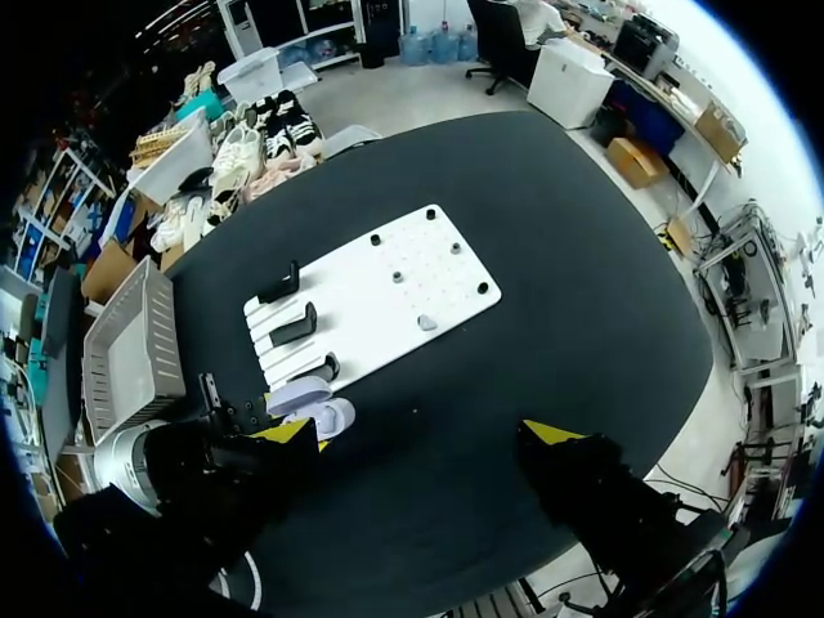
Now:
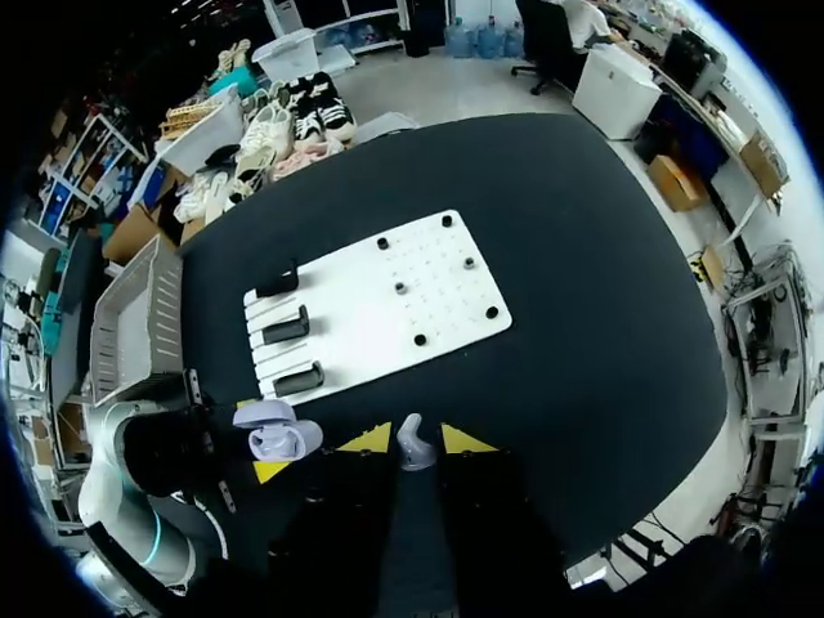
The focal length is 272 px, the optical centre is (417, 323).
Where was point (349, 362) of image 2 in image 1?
[359, 352]
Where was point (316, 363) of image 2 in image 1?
[330, 355]
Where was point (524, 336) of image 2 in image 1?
[515, 307]
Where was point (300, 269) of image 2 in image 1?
[301, 271]
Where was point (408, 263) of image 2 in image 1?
[401, 254]
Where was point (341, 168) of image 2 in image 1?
[323, 176]
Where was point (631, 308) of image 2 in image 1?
[606, 272]
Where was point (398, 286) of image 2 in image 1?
[395, 275]
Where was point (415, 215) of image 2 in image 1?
[401, 212]
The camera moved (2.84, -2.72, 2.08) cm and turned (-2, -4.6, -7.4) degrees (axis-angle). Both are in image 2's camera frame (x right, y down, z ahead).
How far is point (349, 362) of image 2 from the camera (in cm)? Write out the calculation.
In image 1: (359, 352)
Lens distortion: small
Corrected for the turn = (359, 352) rotated by (2, 4.6, 7.4) degrees = (379, 336)
Shift in x = 379 − 349 = 30 px
Pixels from centre = 379 − 417 = -38 px
Depth = (focal length × move right − pixels from centre × move ahead) / shift = (272 × 2.84 − (-38) × 2.08) / 30 = (772.48 − (-79.04)) / 30 = 851.52 / 30 = 28.4 cm
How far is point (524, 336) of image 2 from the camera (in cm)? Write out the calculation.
In image 1: (515, 307)
Lens distortion: small
Corrected for the turn = (515, 307) rotated by (2, 4.6, 7.4) degrees = (543, 311)
Shift in y = 311 − 336 = -25 px
Pixels from centre = 311 − 323 = -12 px
Depth = (focal length × move down − pixels from centre × move ahead) / shift = (272 × (-2.72) − (-12) × 2.08) / (-25) = (-739.84 − (-24.96)) / (-25) = -714.88 / (-25) = 28.6 cm
